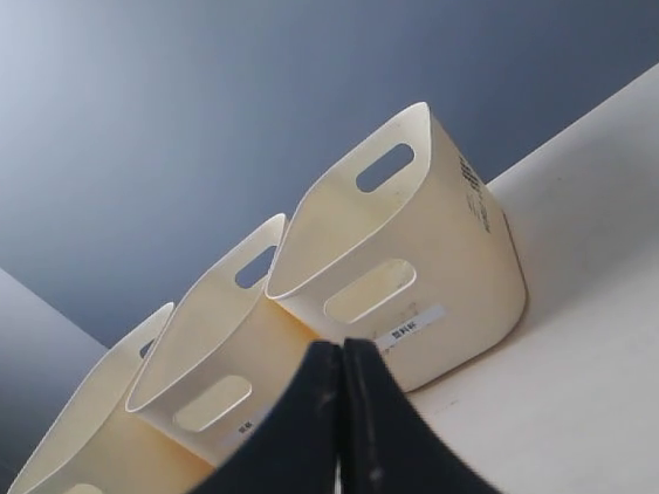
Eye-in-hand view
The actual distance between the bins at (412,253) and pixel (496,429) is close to 5.2 in.
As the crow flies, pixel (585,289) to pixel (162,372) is 16.0 in.
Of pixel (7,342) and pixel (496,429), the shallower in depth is pixel (496,429).
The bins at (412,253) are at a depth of 16.1 in.
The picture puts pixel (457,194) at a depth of 17.4 in.
